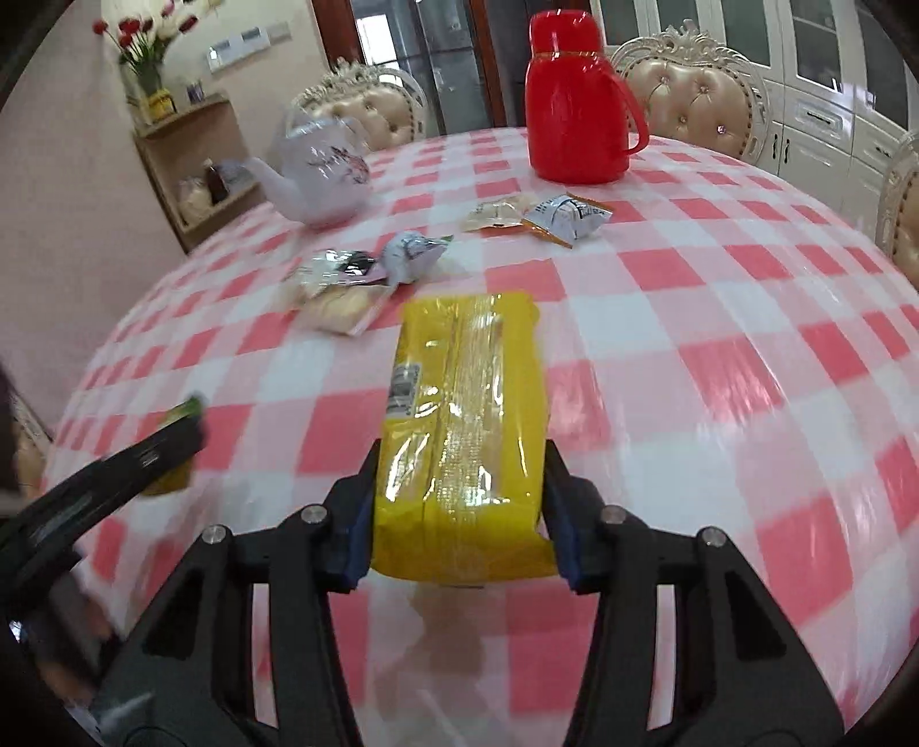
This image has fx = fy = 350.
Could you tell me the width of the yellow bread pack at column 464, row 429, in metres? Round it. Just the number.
0.05
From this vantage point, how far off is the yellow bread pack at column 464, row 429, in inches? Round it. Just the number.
4
